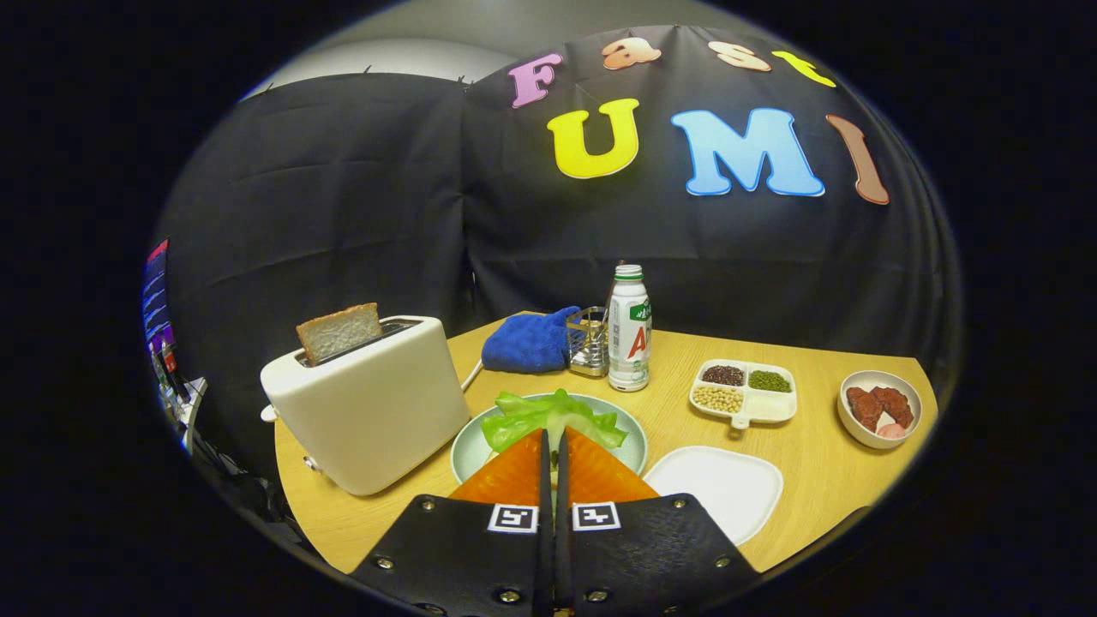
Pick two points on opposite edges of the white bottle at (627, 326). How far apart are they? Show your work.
Physical size: about 6.1 cm
Opposite edges: (608, 326), (651, 326)
Size in the image = 651 - 608 = 43 px
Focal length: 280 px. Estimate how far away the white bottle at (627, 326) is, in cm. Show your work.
Distance from the camera = focal length * physical size / size in the image = 280 * 6.1 / 43 = 39.7 cm
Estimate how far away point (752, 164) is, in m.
0.42
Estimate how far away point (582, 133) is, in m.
0.66
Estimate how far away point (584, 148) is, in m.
0.68
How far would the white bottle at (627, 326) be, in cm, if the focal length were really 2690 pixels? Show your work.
Distance from the camera = focal length * physical size / size in the image = 2690 * 6.1 / 43 = 381.6 cm
